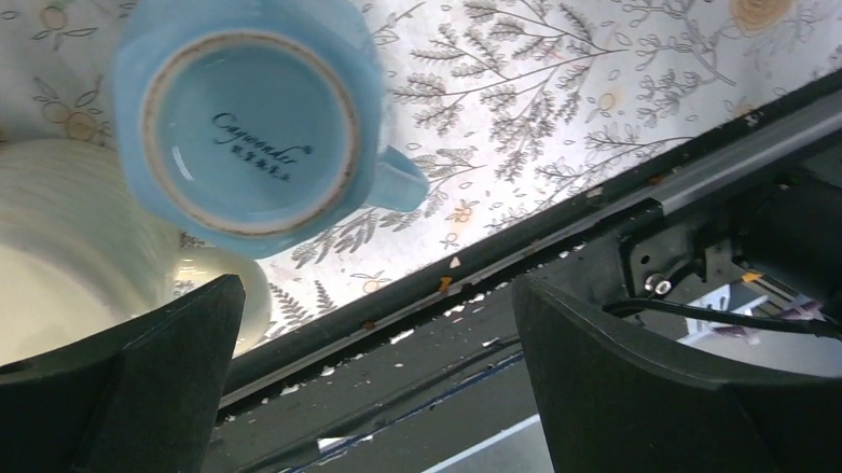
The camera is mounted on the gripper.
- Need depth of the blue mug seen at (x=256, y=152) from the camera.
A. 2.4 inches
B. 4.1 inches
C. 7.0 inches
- B
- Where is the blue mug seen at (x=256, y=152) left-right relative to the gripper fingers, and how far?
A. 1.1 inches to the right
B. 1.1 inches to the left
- B
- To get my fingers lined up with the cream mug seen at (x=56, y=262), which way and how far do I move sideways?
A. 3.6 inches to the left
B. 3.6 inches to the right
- A
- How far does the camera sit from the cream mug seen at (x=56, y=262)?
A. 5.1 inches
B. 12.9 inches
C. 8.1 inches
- A
